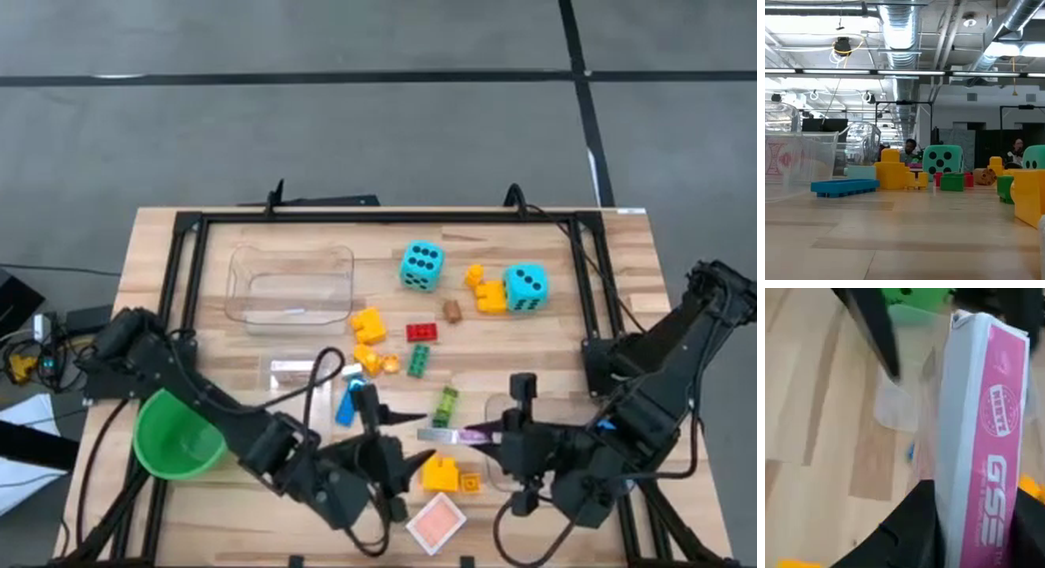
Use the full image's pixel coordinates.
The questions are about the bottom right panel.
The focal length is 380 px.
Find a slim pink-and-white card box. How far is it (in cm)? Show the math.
Position in the image: (981, 442)
Edges: (936, 467), (1018, 473)
Apparent size = sqrt((1018 - 936)^2 + (473 - 467)^2) = 82 px
Physical size: about 1.9 cm
Depth = focal length * physical size / apparent size = 380 * 1.9 / 82 = 8.8 cm
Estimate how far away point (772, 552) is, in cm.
34.3
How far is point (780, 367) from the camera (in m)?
0.458
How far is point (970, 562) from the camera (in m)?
0.080
